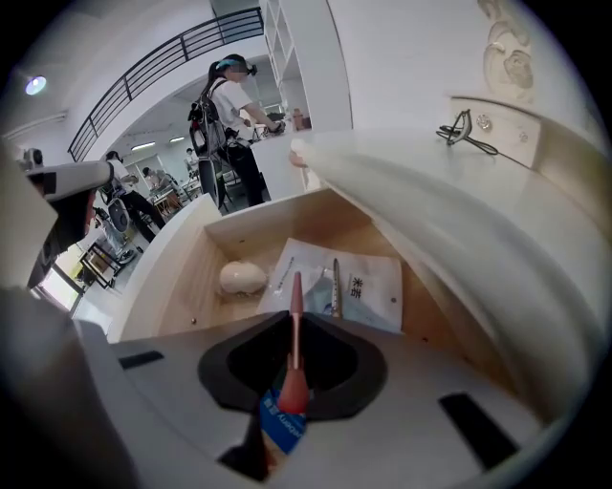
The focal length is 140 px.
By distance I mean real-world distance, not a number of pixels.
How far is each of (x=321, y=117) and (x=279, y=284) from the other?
2.916ft

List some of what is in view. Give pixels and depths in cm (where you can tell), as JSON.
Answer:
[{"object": "slim pen", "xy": [335, 286], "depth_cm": 15.4}, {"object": "thin pink-tipped tube", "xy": [295, 291]}, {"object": "white packet", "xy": [372, 291], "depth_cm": 14.3}]

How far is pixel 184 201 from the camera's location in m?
2.659

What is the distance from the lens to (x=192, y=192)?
241.6cm

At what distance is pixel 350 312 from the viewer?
13.0 centimetres

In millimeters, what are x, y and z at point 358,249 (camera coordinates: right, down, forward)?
(81, 7, 191)

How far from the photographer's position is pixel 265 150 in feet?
2.352

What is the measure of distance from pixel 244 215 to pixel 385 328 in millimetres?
208

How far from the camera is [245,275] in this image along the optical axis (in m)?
0.163

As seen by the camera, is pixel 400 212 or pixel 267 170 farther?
pixel 267 170

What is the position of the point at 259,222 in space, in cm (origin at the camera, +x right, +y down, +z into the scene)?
(-5.4, -3.1, 19.4)

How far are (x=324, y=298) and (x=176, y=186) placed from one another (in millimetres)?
3796

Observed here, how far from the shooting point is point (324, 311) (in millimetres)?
136

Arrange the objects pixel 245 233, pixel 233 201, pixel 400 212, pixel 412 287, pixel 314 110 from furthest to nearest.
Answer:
pixel 233 201 → pixel 314 110 → pixel 245 233 → pixel 412 287 → pixel 400 212

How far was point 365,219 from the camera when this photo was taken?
216 mm

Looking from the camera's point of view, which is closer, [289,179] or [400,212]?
[400,212]

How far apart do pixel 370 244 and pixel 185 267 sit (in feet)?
0.762

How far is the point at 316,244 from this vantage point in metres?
0.207
